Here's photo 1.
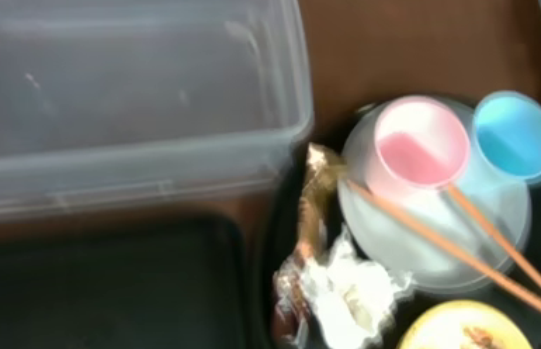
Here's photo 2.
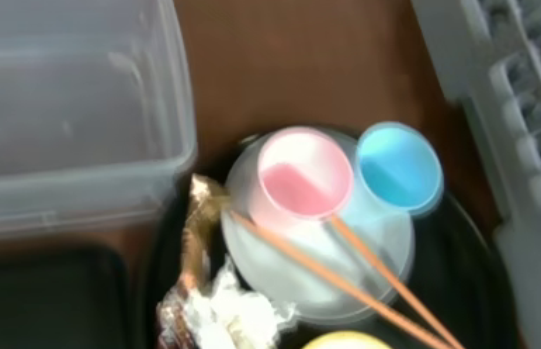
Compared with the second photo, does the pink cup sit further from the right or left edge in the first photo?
Left.
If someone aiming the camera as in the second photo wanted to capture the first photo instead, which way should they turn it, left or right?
Left.
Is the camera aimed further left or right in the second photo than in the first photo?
Right.
